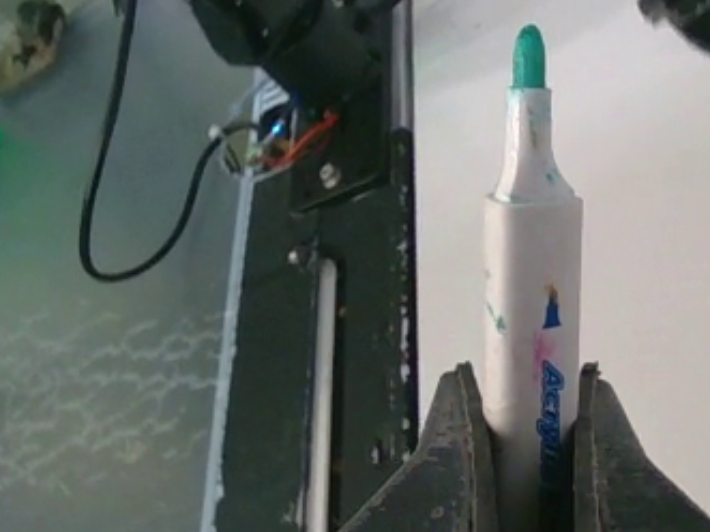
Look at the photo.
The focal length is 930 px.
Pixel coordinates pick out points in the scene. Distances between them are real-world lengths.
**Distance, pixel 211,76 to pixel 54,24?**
0.262 metres.

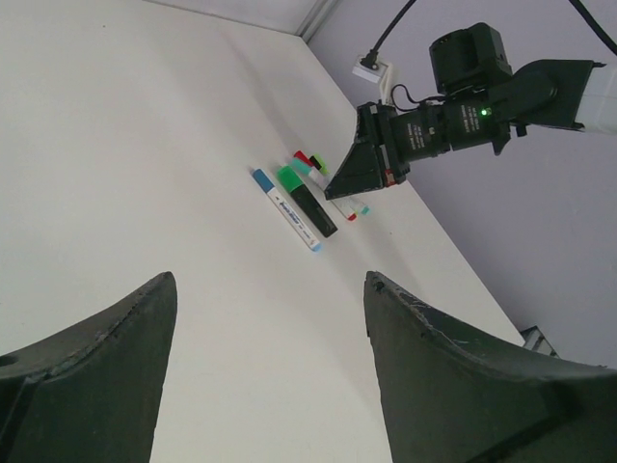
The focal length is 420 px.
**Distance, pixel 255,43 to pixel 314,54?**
0.213 metres.

